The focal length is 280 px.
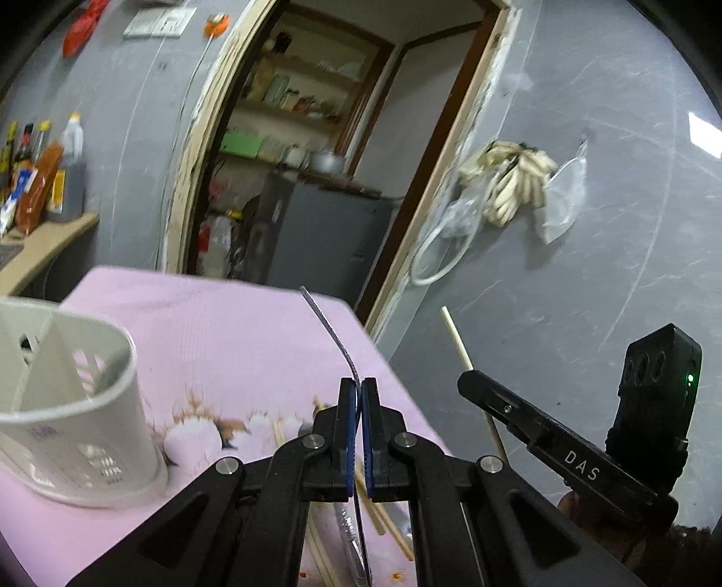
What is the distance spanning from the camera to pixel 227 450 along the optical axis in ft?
0.636

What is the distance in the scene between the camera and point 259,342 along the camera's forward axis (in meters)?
0.332

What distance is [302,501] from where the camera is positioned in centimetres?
6.1

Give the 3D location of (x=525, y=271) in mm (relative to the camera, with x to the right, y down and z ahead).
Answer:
(462, -119, 657)

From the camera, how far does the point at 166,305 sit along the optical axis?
30.0cm

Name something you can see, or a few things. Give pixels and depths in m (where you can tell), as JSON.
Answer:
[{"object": "open doorway", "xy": [316, 158], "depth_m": 1.244}, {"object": "white slotted utensil holder", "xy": [67, 407]}, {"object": "metal fork", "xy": [331, 335]}, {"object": "pink cloth", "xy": [226, 329], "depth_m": 0.322}]

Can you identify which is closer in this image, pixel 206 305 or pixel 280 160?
pixel 206 305

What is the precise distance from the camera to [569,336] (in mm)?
531

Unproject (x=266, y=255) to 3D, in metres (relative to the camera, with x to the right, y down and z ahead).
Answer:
(-0.400, -0.262, 1.170)

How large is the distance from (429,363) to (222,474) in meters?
0.942

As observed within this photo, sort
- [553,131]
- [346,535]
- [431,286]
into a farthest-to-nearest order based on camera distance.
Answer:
[431,286]
[553,131]
[346,535]

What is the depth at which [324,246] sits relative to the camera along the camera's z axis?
116.3cm

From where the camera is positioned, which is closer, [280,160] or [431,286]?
[431,286]

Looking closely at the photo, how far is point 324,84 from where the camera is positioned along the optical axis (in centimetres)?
147.3

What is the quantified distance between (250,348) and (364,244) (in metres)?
1.023

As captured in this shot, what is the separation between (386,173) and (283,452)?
4.970 feet

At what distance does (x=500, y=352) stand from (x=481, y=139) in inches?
27.11

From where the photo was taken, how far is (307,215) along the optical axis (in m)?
1.039
